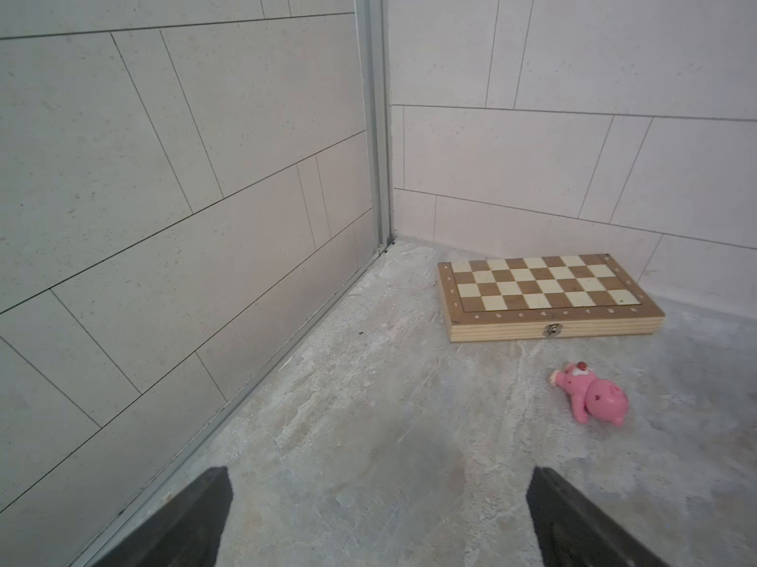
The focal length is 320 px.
Tell me the sideways offset of the wooden chessboard box located at (550, 296) relative to the end effector. In inches, please. Roughly is fine. right: 8
Is the smooth pink plastic pig located at (597, 396) right of the gripper or left of it? right
How far is the wooden chessboard box located at (550, 296) beyond where the jaws currently end, along the gripper axis? In inches, please. Roughly is fine. Leave out the unit. 11
Determine if the end effector, advanced 4 in along its pointing direction, would still be short of the smooth pink plastic pig located at (597, 396). Yes.
